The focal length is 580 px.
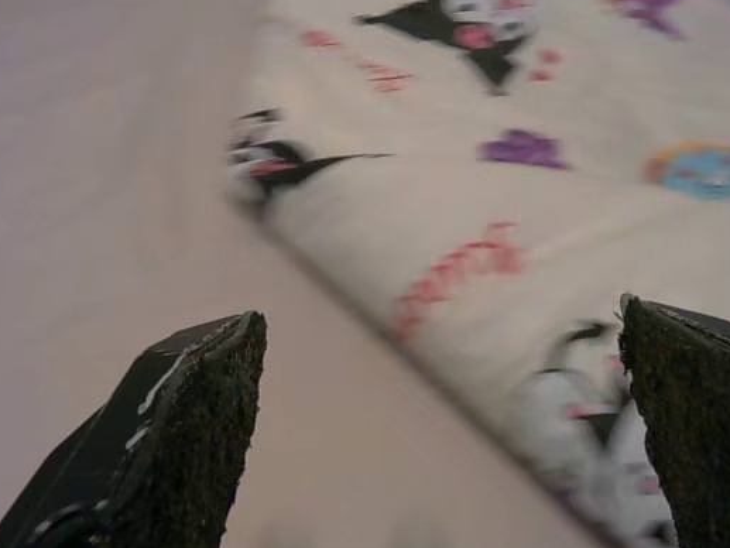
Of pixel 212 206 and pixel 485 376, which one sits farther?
pixel 212 206

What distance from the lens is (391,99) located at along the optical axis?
0.60 m

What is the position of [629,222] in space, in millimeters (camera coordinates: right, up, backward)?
(189, 37, -403)

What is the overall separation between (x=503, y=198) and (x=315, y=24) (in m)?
0.41

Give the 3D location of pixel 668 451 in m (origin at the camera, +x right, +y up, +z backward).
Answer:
(0.047, -0.028, -0.088)

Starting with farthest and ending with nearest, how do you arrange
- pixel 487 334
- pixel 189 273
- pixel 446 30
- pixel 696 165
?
pixel 446 30, pixel 696 165, pixel 189 273, pixel 487 334

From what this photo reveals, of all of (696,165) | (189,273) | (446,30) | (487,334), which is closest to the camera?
(487,334)

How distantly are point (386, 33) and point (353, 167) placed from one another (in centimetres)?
33.3

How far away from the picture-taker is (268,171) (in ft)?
1.57

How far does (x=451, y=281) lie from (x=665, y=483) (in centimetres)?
30.1

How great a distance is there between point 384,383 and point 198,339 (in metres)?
0.34

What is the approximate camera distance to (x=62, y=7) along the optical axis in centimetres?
81.8

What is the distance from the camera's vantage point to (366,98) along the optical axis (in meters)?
0.59

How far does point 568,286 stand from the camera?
0.37 metres

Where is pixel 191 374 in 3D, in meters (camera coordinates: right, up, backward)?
(-0.022, -0.013, -0.074)

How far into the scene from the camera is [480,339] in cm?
37.0

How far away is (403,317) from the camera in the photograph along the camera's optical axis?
0.41 m

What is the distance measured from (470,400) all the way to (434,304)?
7.2 centimetres

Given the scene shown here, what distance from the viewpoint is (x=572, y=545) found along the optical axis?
1.158 ft

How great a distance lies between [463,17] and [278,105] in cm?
29.9

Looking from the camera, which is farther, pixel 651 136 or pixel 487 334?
pixel 651 136

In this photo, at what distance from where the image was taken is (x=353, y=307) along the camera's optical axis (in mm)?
462

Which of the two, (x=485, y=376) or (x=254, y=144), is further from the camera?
(x=254, y=144)
